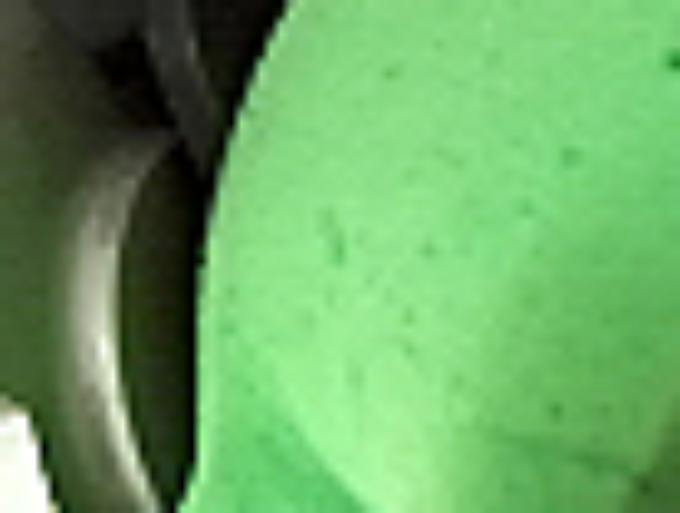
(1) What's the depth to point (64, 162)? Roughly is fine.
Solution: Maybe 16 cm.
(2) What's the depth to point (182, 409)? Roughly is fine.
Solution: Maybe 16 cm.
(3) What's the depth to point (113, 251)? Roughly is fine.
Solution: Maybe 15 cm.
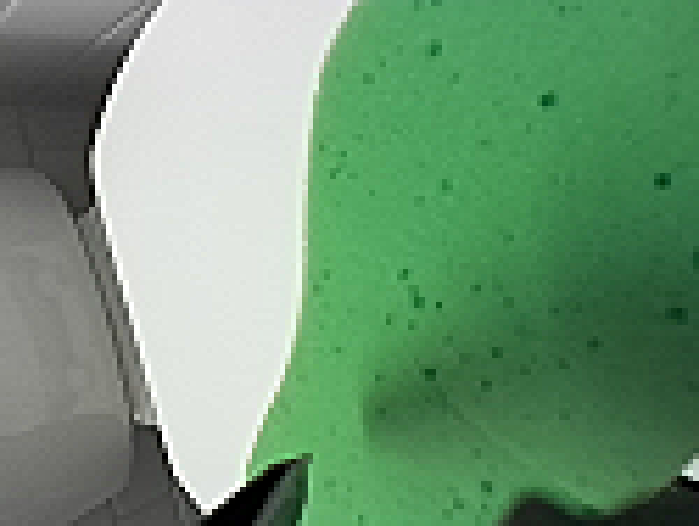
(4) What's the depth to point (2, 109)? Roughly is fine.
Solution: Maybe 55 cm.
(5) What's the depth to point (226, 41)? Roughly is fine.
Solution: Maybe 23 cm.
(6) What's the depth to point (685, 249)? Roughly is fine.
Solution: Maybe 8 cm.
